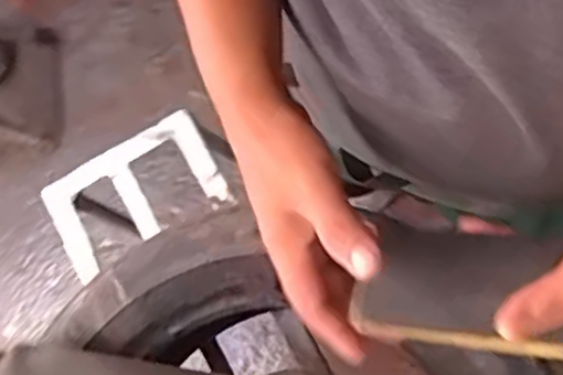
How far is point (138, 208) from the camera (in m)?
0.855
